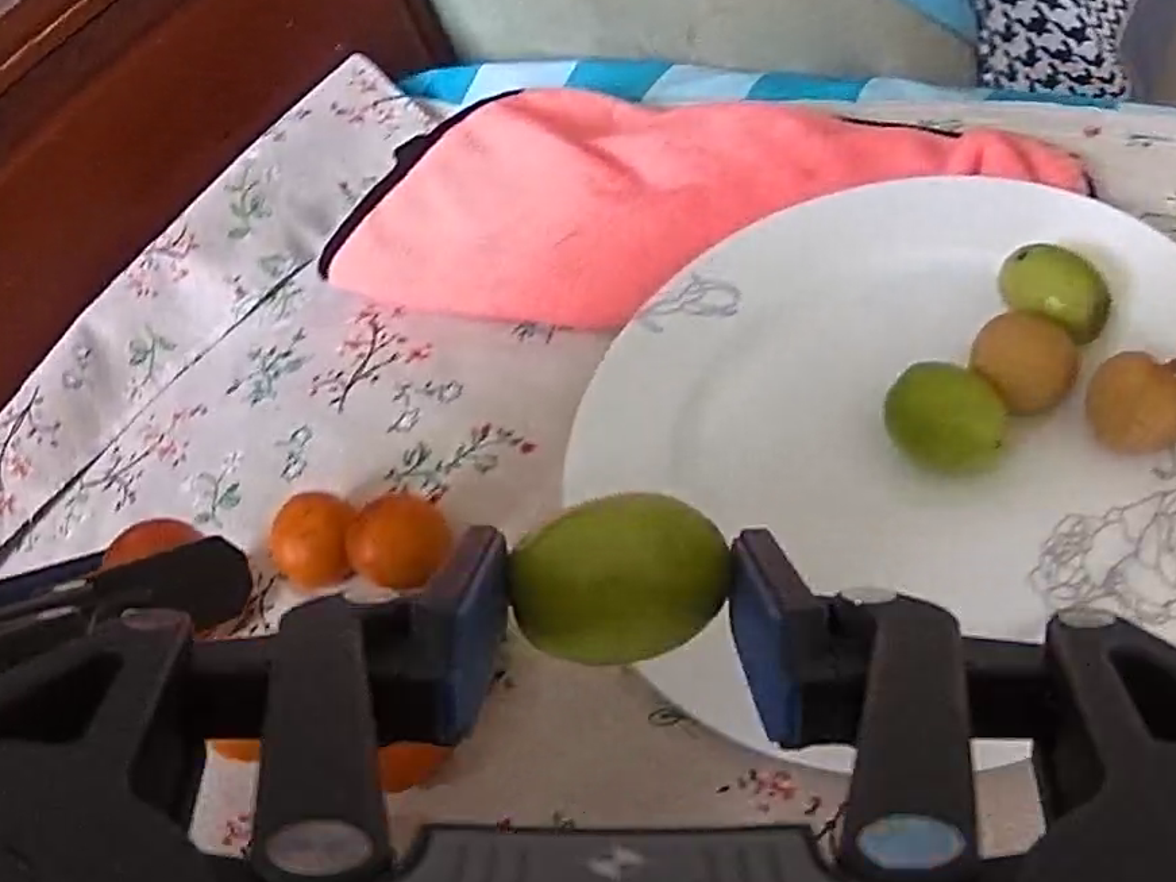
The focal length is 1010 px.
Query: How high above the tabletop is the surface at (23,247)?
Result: ~0.077 metres
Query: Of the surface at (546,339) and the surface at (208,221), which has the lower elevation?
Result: the surface at (546,339)
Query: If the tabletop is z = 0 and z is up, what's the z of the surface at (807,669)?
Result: ~0.145 metres
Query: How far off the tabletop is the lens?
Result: ~0.236 metres
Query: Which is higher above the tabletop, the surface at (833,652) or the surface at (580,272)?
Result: the surface at (833,652)
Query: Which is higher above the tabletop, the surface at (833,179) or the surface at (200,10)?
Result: the surface at (200,10)
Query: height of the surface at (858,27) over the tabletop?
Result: ~0.016 metres
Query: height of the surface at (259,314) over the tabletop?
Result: ~0.000 metres
